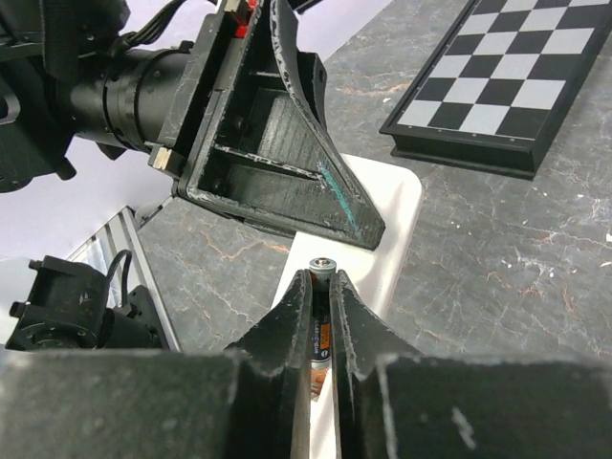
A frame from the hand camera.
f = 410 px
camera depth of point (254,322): 429 mm.
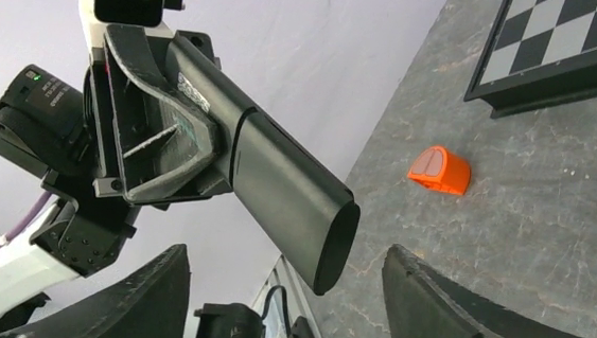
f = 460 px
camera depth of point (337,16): 754 mm.
